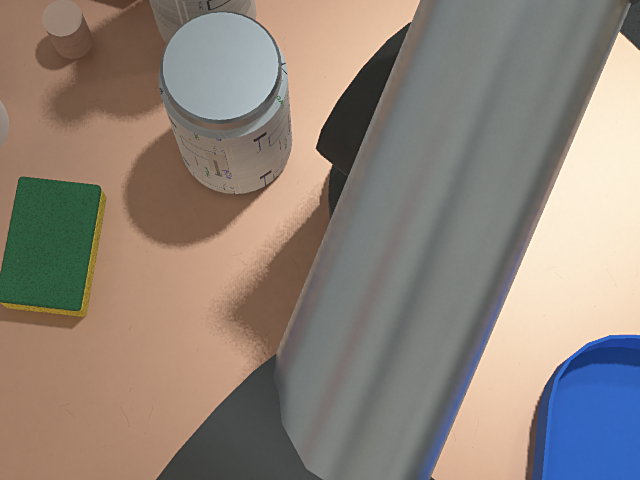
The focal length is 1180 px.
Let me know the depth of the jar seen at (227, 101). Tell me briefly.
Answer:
It's 0.722 m away.
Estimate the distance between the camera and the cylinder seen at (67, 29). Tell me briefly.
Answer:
It's 0.847 m away.
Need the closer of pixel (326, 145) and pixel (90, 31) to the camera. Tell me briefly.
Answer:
Closer: pixel (326, 145)
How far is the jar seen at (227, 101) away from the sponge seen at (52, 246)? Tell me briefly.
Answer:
About 0.185 m apart.
